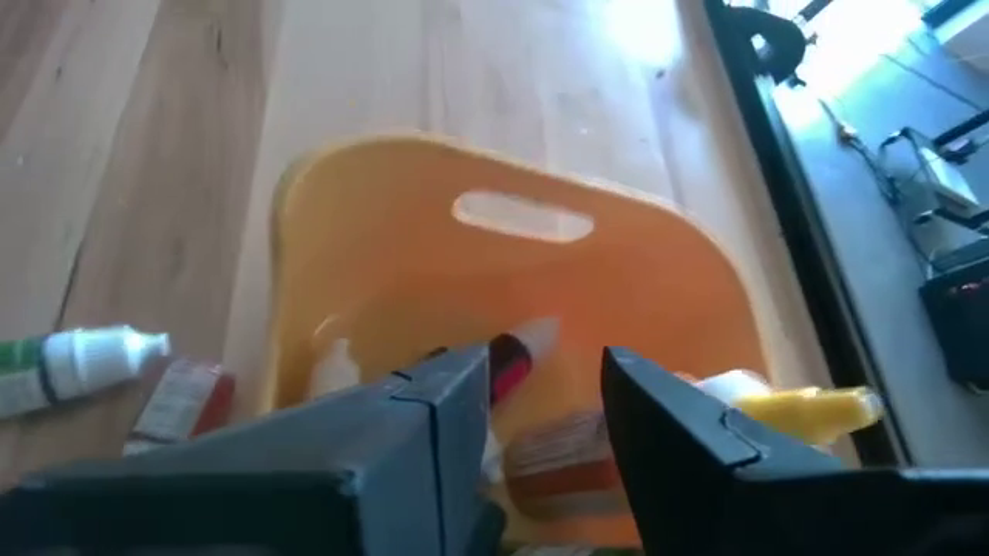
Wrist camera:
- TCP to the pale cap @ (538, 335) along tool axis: 79 millimetres
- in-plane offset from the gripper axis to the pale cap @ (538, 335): 3 millimetres to the right / 33 millimetres down
